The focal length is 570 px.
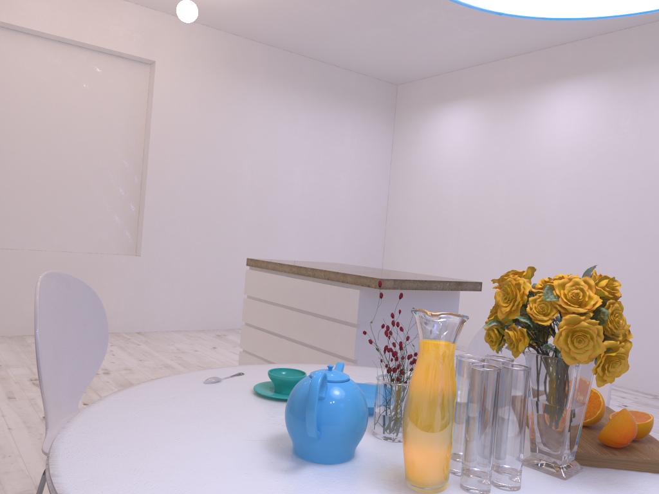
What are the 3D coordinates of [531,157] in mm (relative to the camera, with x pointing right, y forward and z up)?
(1905, 5373, 839)

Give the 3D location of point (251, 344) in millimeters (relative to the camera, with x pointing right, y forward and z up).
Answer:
(-434, 3193, -545)

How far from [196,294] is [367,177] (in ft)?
8.07

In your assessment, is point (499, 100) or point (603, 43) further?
point (499, 100)

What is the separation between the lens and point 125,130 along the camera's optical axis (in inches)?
204

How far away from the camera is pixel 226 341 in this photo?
5.12 meters

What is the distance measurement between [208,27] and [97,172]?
1.74 meters

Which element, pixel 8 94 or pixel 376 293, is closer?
pixel 376 293

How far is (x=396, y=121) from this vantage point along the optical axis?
6905 millimetres

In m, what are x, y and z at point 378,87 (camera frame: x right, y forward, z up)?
(0.57, 6.75, 1.88)

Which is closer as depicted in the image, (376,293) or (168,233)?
(376,293)

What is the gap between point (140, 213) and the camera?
5.27 metres

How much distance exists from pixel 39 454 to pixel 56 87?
137 inches

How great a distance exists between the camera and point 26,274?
15.3ft

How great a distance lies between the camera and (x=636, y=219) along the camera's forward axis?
4566mm

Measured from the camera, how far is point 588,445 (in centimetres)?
103

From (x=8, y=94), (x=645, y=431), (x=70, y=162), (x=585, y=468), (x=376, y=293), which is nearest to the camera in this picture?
(x=585, y=468)

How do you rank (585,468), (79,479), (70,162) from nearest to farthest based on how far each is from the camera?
(79,479)
(585,468)
(70,162)

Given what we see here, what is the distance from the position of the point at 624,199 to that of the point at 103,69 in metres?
4.57

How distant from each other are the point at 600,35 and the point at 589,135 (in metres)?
0.86

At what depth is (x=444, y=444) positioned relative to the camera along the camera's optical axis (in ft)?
2.64

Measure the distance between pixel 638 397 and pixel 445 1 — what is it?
3365 millimetres

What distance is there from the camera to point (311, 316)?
2748 millimetres
